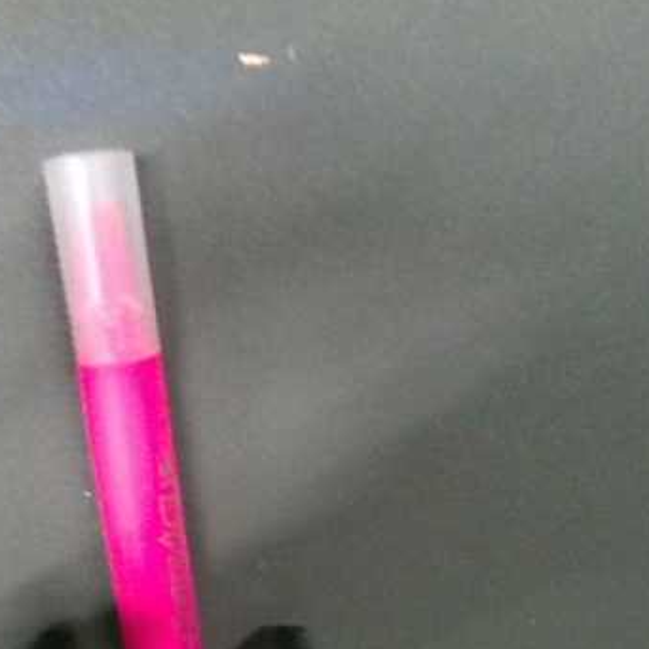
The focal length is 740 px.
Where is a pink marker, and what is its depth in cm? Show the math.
Pixel: (129, 462)
Endpoints: (95, 487), (179, 475)
Size in the image = sqrt((179 - 95)**2 + (487 - 475)**2) = 85 px
Real size ~ 1.7 cm
Distance = focal length * real size / size in the image = 740 * 1.7 / 85 = 14.8 cm
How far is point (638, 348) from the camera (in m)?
0.15
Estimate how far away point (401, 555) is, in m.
0.16
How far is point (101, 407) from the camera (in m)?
0.14
